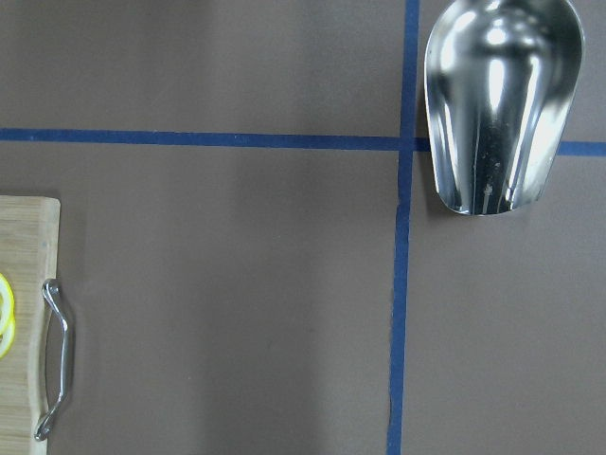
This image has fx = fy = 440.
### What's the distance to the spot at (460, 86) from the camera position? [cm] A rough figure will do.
29 cm

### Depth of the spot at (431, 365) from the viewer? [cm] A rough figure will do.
31 cm

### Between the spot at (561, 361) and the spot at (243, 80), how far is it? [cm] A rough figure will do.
31 cm

